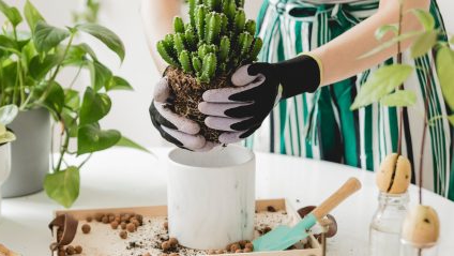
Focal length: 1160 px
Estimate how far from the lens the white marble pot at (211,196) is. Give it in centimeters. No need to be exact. about 172 cm
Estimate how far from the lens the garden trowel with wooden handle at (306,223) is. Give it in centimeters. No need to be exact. about 168 cm
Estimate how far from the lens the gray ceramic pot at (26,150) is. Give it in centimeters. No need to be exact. about 197 cm
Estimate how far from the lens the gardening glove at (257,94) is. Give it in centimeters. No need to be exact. about 172 cm
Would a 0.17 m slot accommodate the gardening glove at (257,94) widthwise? yes
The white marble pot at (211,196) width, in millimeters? about 131 mm
